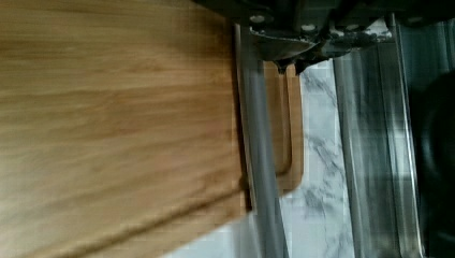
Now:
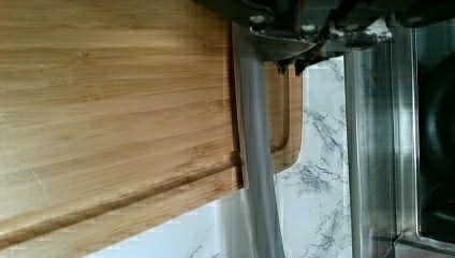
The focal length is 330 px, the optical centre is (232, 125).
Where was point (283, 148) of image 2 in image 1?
[286, 174]
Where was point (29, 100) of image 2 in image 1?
[68, 136]
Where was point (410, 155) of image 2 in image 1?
[407, 175]
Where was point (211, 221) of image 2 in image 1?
[224, 246]
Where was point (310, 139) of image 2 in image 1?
[312, 164]
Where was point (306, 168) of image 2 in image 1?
[310, 192]
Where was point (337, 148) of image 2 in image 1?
[338, 172]
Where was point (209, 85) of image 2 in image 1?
[220, 117]
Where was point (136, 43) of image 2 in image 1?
[157, 83]
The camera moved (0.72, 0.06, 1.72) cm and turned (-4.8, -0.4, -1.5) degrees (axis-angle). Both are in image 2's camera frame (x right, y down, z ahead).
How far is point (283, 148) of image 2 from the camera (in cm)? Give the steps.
Same point in image 1: (286, 174)
Lens distortion: small
With the camera's turn undone = (286, 174) rotated by (4.8, 0.4, 1.5) degrees = (287, 147)
Parallax in x = 287 - 283 = 4 px, too small to triangulate
Estimated depth ≈ 22.3 cm
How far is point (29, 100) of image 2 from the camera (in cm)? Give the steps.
Same point in image 1: (68, 136)
Lens distortion: small
With the camera's turn undone = (68, 136) rotated by (4.8, 0.4, 1.5) degrees = (71, 104)
Parallax in x = 71 - 29 = 42 px
Pixels from centre = 71 - 232 = -161 px
Depth = (focal length * move right - pixels from centre * move ahead) / parallax = (330 * 0.72 - (-161) * 1.72) / 42 = (237.6 - (-276.92)) / 42 = 514.52 / 42 = 12.3 cm
